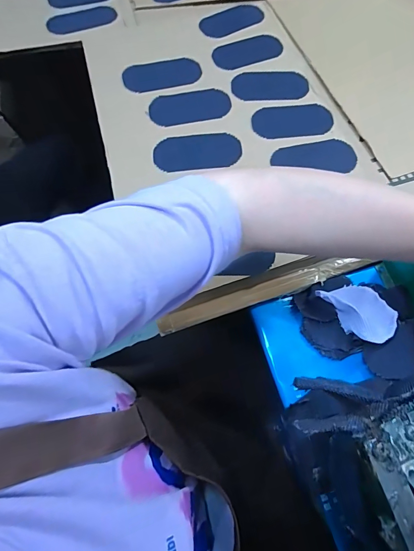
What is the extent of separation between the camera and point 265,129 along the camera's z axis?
1.714ft

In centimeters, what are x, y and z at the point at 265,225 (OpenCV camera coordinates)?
(4.8, -4.0, 25.6)

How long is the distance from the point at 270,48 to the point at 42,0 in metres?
0.488

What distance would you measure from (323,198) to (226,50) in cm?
51.1

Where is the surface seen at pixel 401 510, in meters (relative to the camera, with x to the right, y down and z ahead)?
(0.118, 0.138, 0.206)

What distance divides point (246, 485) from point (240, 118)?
1.890 ft

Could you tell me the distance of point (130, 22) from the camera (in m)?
0.637

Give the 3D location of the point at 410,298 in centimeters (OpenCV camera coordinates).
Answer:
(28.4, 3.0, 44.2)

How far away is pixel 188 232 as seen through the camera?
0.770 ft

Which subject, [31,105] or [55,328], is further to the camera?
[31,105]

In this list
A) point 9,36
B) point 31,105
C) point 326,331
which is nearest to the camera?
point 326,331

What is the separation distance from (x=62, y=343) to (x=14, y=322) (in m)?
0.032

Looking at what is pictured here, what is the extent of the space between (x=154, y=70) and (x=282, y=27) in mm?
264

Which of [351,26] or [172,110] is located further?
[351,26]

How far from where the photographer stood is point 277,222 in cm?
25.3

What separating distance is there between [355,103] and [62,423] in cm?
83.9

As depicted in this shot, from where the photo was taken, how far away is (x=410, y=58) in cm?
64.3

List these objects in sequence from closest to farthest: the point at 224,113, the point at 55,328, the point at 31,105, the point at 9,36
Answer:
the point at 55,328
the point at 224,113
the point at 9,36
the point at 31,105

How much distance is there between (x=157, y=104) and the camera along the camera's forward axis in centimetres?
55.7

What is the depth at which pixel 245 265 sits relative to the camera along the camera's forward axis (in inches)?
17.58

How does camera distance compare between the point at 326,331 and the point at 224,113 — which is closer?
the point at 326,331

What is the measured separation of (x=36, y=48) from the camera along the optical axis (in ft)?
2.167

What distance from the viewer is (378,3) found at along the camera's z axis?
0.689m
